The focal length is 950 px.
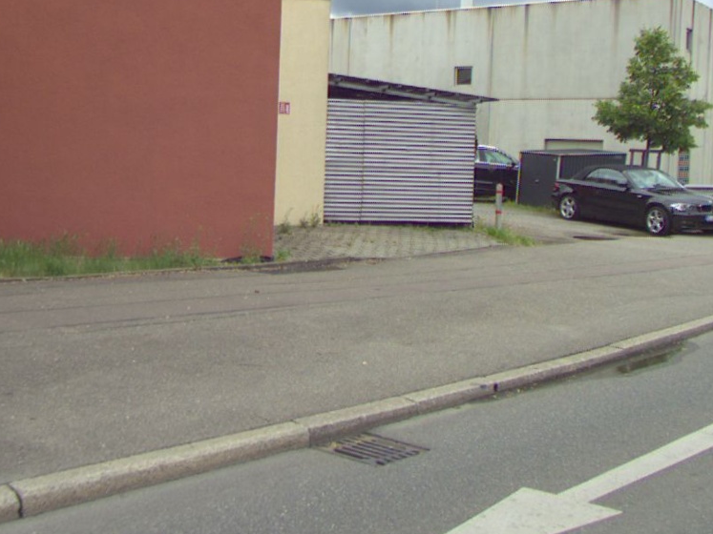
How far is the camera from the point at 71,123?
1115 cm

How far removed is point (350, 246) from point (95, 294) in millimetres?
5727

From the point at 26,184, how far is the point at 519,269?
6.50 metres

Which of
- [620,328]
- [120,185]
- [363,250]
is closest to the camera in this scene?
[620,328]

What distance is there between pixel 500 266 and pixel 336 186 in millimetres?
4050

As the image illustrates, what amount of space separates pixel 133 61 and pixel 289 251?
122 inches

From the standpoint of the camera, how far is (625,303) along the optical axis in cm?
1105

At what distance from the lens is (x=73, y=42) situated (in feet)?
36.2

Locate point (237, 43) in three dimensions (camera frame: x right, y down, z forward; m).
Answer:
(-1.50, -2.73, 11.82)

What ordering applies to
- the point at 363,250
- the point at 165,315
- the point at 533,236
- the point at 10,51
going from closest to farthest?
the point at 165,315
the point at 10,51
the point at 363,250
the point at 533,236

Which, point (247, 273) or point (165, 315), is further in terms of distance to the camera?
point (247, 273)

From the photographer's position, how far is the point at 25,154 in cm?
1101

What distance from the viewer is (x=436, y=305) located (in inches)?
383

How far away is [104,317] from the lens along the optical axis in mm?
7578

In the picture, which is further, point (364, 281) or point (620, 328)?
point (364, 281)

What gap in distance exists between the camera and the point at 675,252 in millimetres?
16972

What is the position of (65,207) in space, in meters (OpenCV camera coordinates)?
(-3.56, -0.67, 11.24)

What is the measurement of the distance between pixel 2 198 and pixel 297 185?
612 centimetres

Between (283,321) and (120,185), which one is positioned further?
(120,185)

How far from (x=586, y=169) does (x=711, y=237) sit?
434cm

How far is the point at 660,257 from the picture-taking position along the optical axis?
15.9 meters

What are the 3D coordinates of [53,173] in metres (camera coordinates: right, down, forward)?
(-3.68, -1.09, 11.15)

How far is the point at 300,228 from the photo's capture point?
15.3 metres
